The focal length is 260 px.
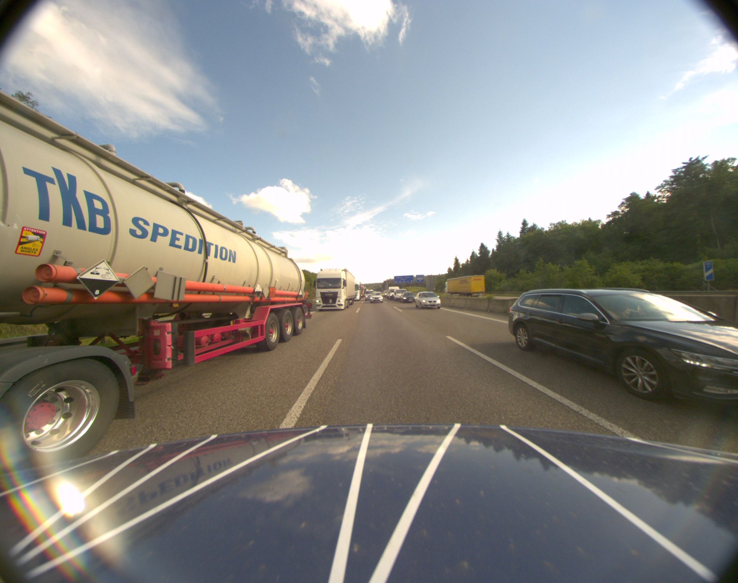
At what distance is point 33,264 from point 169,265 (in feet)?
5.04

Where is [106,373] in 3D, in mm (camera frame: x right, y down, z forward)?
(-2827, 840, 2772)

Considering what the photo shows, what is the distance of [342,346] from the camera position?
806 cm

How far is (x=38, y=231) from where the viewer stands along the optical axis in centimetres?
238

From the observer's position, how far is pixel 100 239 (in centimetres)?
290

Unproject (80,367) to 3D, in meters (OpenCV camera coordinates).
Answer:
(-2.81, 0.71, 2.51)

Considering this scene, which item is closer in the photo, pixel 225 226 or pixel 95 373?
pixel 95 373

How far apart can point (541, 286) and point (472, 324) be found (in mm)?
39974

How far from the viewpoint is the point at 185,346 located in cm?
381

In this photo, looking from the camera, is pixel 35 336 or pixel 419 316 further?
pixel 419 316

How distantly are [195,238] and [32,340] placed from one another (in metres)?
2.35

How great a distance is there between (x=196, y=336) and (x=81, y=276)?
3986mm

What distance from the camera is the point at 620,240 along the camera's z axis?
6786 cm

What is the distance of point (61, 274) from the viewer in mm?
2595

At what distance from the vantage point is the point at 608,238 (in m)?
73.2

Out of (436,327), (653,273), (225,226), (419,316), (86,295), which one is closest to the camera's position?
(86,295)

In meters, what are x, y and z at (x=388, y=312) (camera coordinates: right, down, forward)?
(1.41, 1.42, 20.32)

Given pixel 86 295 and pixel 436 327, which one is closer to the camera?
pixel 86 295

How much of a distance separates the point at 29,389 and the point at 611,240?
101260 mm

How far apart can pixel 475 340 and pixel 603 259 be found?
76.1 m

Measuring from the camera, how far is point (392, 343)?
8336mm

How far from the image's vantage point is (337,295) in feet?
74.7

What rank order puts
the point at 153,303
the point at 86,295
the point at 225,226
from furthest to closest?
1. the point at 225,226
2. the point at 153,303
3. the point at 86,295
